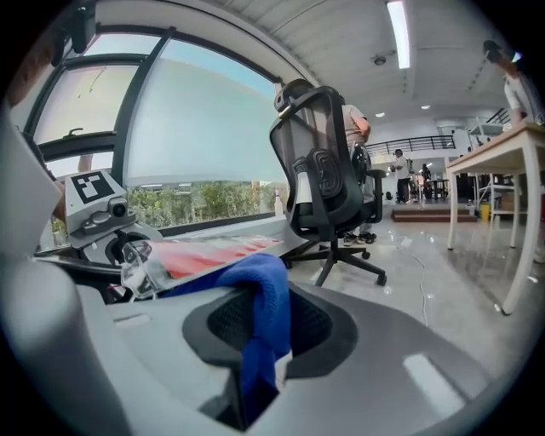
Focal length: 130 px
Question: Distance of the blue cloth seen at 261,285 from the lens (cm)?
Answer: Roughly 8.4 cm.

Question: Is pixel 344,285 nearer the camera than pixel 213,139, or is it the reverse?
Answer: Pixel 344,285.

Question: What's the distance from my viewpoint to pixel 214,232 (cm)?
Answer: Roughly 69.8 cm.

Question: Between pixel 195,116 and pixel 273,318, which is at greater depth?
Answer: Pixel 195,116.

